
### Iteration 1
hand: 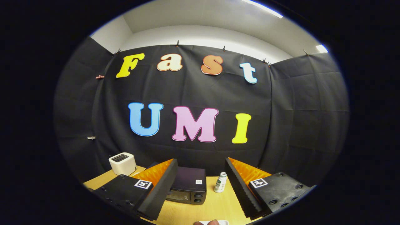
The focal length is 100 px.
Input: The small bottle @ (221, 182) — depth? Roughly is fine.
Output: Estimated at 45 cm.
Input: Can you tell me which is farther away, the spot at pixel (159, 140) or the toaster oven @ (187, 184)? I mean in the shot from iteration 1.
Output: The spot at pixel (159, 140), by depth.
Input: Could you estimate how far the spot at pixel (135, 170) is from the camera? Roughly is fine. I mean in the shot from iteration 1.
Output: 59 cm or so.

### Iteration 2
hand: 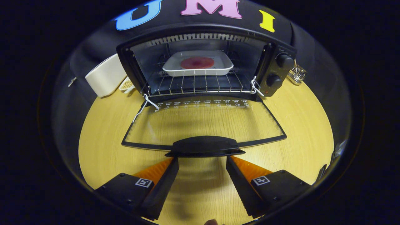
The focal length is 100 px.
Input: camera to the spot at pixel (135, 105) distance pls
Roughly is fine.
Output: I'd estimate 24 cm.
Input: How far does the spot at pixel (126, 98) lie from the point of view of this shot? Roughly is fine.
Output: I'd estimate 26 cm.
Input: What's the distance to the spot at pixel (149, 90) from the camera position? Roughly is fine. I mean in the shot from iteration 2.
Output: Around 20 cm.
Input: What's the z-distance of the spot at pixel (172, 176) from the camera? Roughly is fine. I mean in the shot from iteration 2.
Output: Roughly 11 cm.
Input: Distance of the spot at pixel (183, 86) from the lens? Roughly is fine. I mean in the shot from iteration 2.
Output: Maybe 21 cm.
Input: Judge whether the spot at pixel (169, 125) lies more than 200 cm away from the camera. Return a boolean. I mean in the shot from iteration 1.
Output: False
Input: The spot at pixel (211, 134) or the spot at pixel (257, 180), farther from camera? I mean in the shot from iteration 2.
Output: Looks like the spot at pixel (211, 134).
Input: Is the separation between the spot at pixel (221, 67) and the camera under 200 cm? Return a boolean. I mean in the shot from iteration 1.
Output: True
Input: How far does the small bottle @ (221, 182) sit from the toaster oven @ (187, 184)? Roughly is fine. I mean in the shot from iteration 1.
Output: 20 cm
